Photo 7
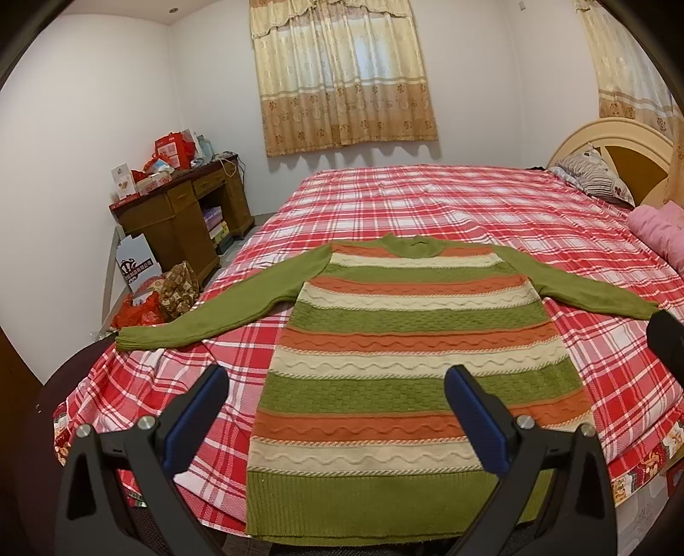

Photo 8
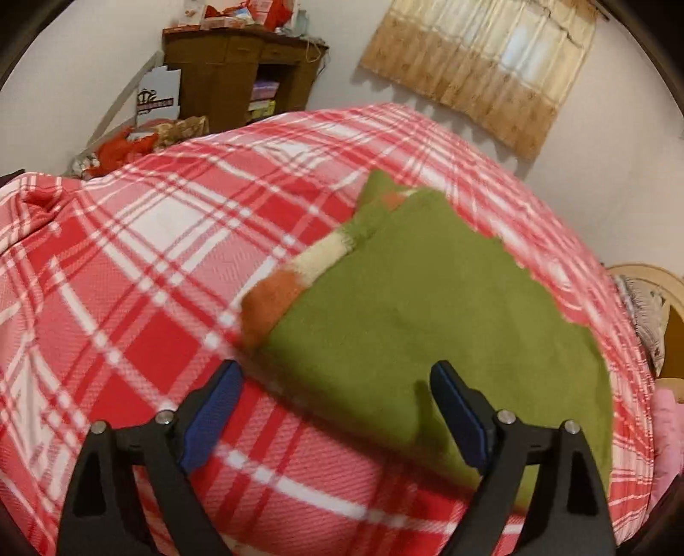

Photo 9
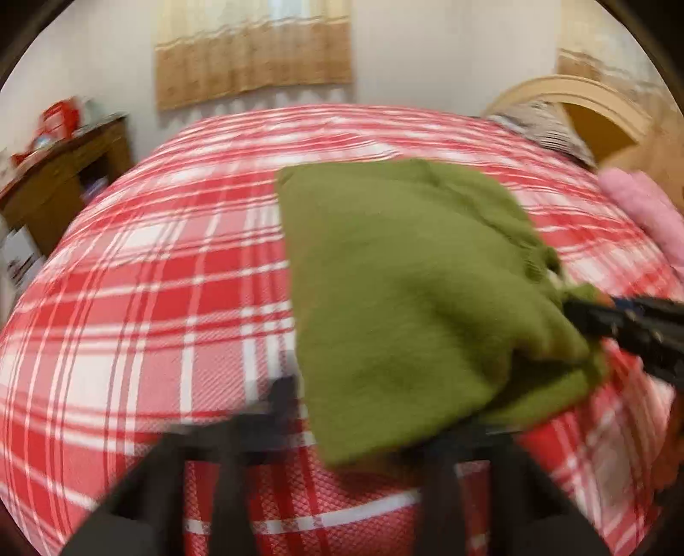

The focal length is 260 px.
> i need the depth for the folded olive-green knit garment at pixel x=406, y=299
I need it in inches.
3.6 inches
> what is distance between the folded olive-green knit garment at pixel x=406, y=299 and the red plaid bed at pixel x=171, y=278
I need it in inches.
7.1 inches
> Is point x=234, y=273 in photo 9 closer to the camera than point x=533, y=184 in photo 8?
Yes
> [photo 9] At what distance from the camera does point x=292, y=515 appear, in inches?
3.3 inches
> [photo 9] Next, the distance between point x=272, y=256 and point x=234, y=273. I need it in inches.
1.3 inches
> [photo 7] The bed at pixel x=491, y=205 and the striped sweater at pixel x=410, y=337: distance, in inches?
25.4 inches
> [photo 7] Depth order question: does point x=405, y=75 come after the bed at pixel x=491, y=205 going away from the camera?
Yes
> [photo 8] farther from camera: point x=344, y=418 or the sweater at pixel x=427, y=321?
The sweater at pixel x=427, y=321
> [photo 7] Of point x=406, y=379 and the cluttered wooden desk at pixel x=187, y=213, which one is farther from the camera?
The cluttered wooden desk at pixel x=187, y=213
